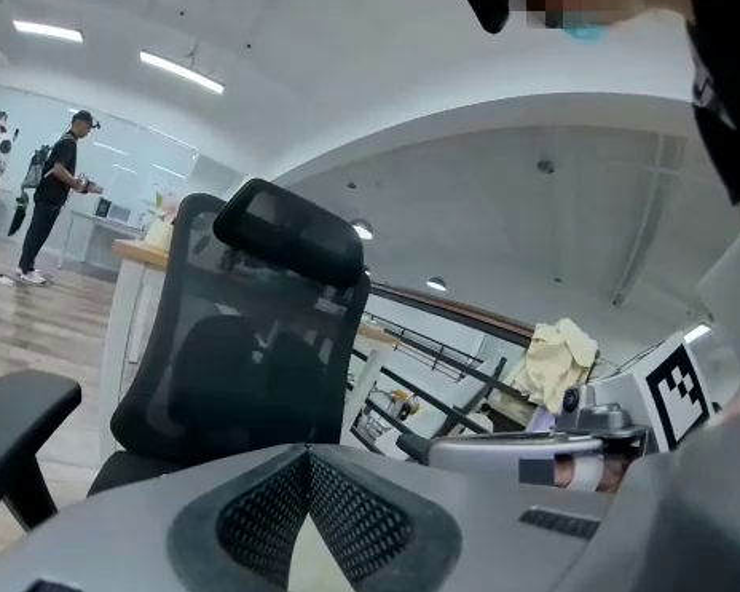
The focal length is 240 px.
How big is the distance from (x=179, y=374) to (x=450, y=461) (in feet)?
1.381

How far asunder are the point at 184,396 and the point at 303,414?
246 millimetres

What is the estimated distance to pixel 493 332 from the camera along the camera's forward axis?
887mm

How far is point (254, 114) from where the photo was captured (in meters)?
3.353

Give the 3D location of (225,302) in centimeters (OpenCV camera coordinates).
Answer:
(-28.0, 0.7, 41.5)

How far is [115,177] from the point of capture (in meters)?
2.221

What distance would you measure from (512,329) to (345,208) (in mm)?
5525

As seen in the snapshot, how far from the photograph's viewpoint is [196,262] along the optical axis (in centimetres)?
39.3

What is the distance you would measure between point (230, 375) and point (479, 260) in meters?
5.818

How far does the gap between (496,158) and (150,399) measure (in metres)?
3.665

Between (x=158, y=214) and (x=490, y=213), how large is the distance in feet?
14.275

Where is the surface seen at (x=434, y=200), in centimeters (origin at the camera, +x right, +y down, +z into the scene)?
(115.1, -165.8, 419.5)

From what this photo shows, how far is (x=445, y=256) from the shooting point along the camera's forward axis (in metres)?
5.839

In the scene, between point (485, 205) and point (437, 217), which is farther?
point (437, 217)

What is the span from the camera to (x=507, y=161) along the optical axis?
2735 millimetres

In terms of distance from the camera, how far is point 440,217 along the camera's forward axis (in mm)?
4625

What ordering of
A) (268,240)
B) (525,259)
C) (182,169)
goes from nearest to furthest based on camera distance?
(268,240) → (182,169) → (525,259)

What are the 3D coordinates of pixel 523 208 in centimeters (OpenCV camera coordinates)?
(226.9, -129.1, 335.4)

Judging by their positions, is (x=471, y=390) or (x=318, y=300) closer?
(x=318, y=300)

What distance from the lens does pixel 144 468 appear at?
220 millimetres

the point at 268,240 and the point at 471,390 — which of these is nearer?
the point at 268,240

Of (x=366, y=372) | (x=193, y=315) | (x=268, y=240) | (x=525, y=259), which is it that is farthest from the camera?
(x=525, y=259)

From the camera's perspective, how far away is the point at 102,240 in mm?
2166
